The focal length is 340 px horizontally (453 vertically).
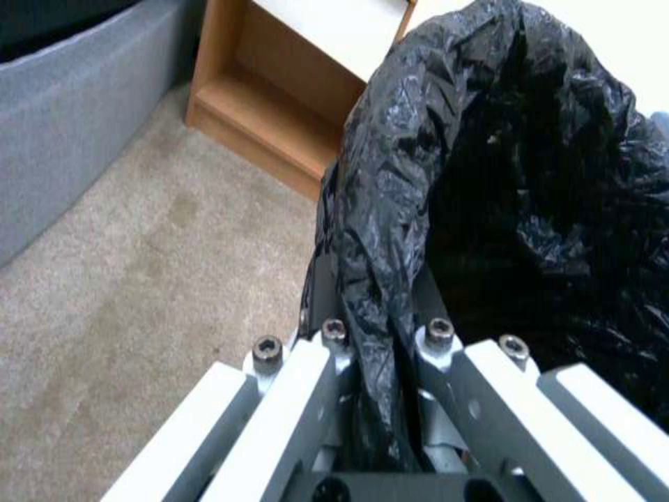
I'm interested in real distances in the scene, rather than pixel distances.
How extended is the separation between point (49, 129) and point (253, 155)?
0.46 meters

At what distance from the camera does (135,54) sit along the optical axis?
60.3 cm

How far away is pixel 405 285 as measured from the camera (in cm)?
9.8

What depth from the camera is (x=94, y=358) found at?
1.433 ft

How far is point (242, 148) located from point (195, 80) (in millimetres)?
155

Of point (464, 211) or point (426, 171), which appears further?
point (464, 211)

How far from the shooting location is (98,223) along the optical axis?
553 millimetres

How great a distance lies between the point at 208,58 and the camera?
0.80 meters

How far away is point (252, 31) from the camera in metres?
1.01

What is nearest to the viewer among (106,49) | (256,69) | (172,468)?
(172,468)

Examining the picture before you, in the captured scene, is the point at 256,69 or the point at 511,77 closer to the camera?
the point at 511,77

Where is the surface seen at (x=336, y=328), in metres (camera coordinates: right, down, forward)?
(0.000, 0.017, 0.096)

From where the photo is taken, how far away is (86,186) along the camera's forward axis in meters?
0.57

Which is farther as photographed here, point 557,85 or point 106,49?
point 106,49

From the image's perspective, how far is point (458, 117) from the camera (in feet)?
0.43

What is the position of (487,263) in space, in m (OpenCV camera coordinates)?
(0.098, 0.007, 0.220)

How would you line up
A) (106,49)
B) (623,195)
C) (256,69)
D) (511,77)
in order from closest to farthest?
(511,77) → (623,195) → (106,49) → (256,69)

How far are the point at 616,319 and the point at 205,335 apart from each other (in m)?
0.50

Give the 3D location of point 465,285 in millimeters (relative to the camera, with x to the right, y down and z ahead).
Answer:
(86, 19, 226)

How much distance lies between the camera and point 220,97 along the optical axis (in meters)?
0.85

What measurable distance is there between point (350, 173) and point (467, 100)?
6.2 centimetres

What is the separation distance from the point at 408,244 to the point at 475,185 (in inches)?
4.38

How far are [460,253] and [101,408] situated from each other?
0.44m
